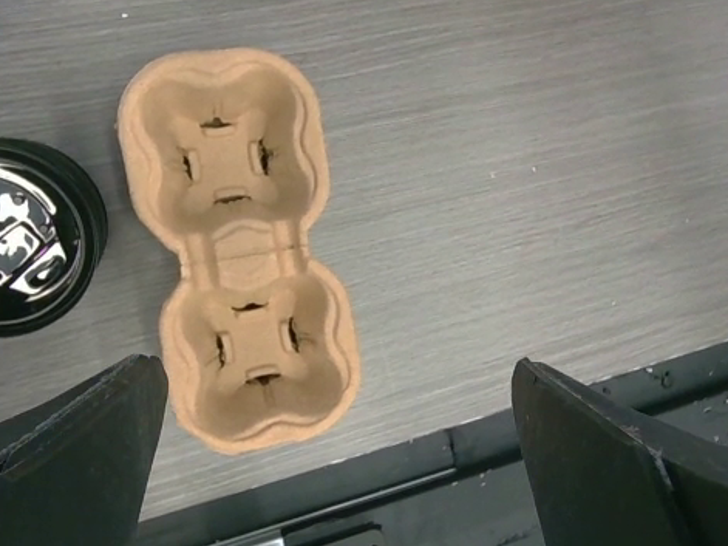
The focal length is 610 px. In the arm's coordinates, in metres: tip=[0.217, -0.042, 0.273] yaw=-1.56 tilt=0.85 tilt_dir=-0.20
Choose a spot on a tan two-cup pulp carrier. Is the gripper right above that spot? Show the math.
Tan two-cup pulp carrier: at (220, 127)
Going straight down, the gripper lands at: (253, 305)
Gap right in the picture ≈ -0.019 m
Gap up in the picture ≈ 0.105 m
Picture right, in the arm's axes = (cos(yaw), sin(yaw)) = (cos(-1.56), sin(-1.56)) = (0.011, -1.000)
Picture up, in the arm's axes = (-sin(yaw), cos(yaw)) = (1.000, 0.011)
Move = gap right · picture right + gap up · picture up = -0.019 · (0.011, -1.000) + 0.105 · (1.000, 0.011) = (0.105, 0.020) m
Goal = tip + move = (0.217, -0.042) + (0.105, 0.020) = (0.322, -0.022) m
Distance to move = √(0.105² + 0.020²) = 0.107 m
Lined up (within 0.02 m)? 0.107 ≥ 0.02, so no
